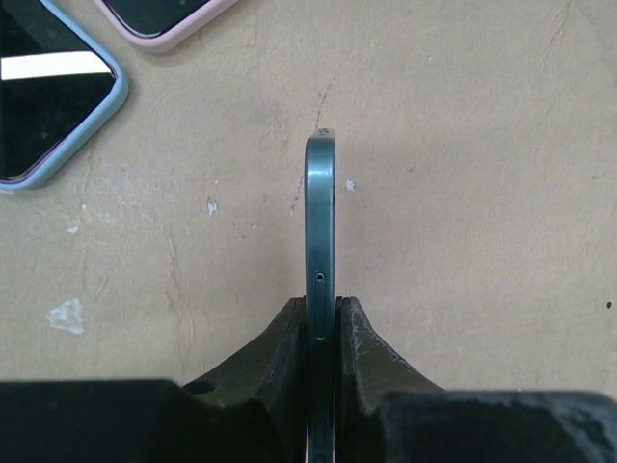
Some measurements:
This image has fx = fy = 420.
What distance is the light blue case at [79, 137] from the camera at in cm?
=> About 19.2 cm.
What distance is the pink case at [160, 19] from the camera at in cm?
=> About 18.9 cm.
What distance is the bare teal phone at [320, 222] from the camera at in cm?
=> About 10.6 cm.
